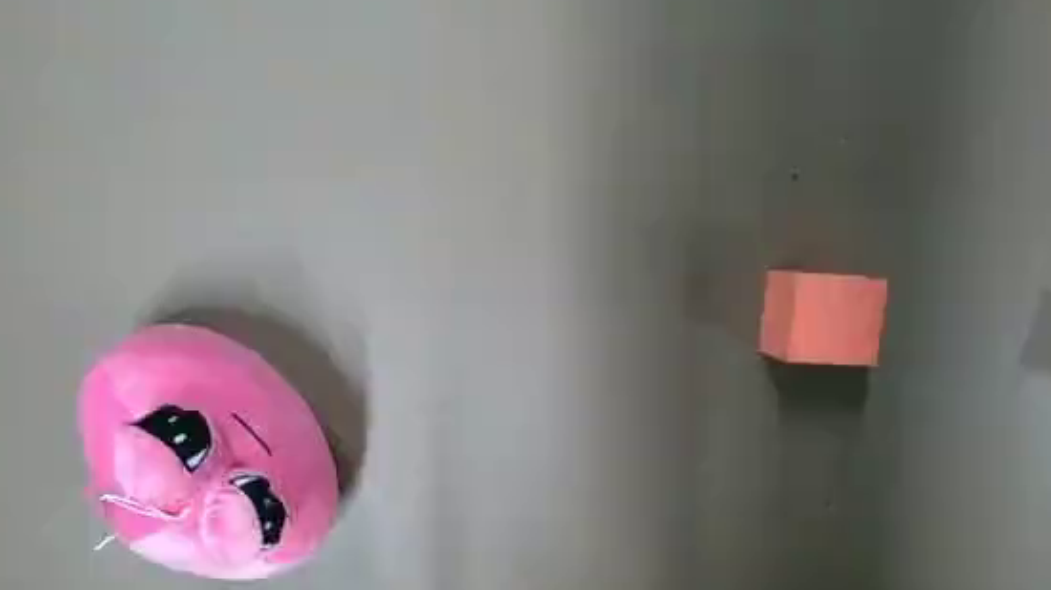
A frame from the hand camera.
Tell me if the orange foam square block at pixel (818,317) is wider than 4 cm.
[A] Yes
[B] No
=> A
What's the camera's distance to the orange foam square block at pixel (818,317)?
[A] 98.5 cm
[B] 50.9 cm
[C] 190.6 cm
[D] 26.3 cm
=> B
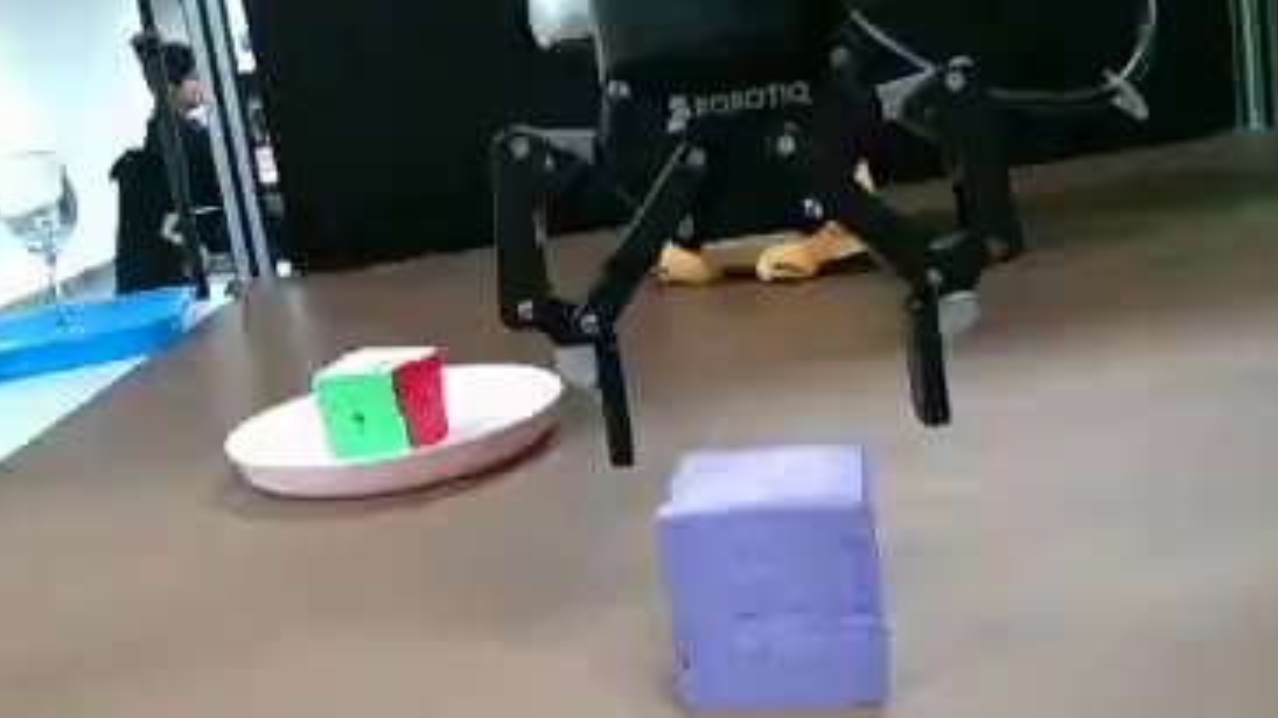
Tell me if the purple block at pixel (765,530) is wider than 4 cm.
[A] Yes
[B] No
=> A
What's the camera's distance to the purple block at pixel (765,530)?
[A] 75.1 cm
[B] 38.4 cm
[C] 147.2 cm
=> B
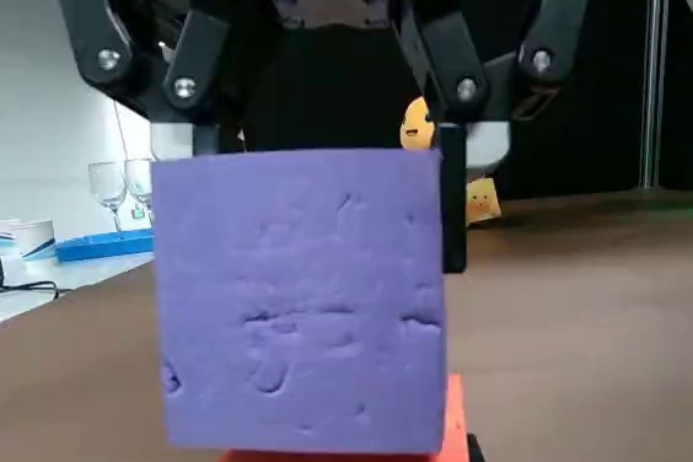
What's the camera's distance to the purple block at pixel (299,259)?
[A] 4.4 cm
[B] 8.9 cm
=> B
